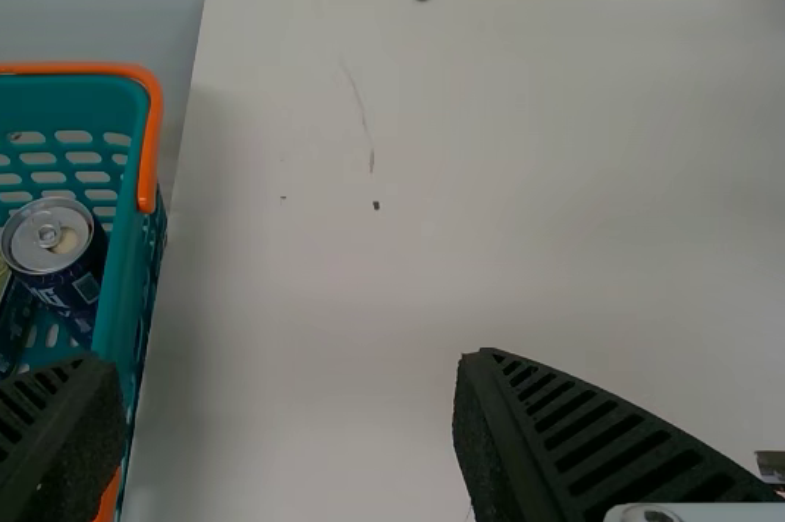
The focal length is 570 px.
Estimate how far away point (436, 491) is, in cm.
28.0
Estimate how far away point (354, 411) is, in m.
0.298
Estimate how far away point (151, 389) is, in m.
0.305
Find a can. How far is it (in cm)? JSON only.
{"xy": [55, 244], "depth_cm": 33.3}
